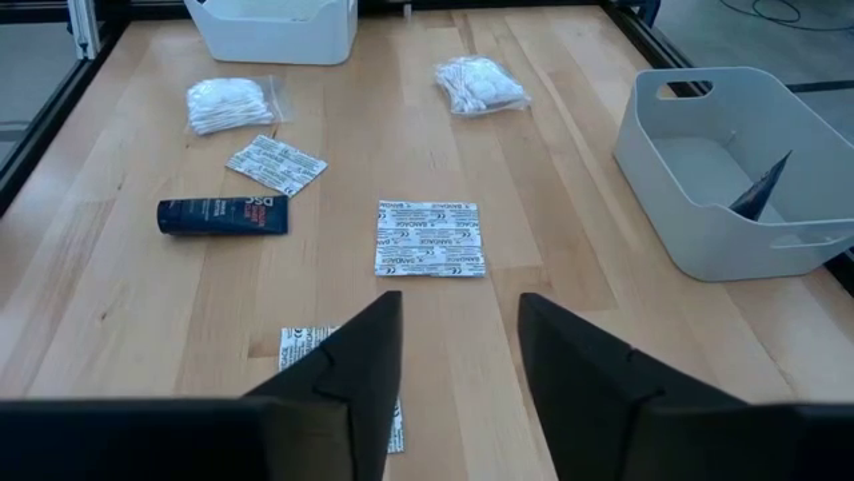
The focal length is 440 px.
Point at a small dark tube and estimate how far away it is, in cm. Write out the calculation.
Location: (232, 215)
Edges: (222, 198), (223, 235)
Size in pixels = √((223 - 222)² + (235 - 198)²) = 37 px
Real size ≈ 3.2 cm
Depth = focal length · real size / size in pixels = 440 · 3.2 / 37 = 38.1 cm
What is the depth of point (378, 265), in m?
0.36
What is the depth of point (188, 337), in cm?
31.5
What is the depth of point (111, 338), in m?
0.31
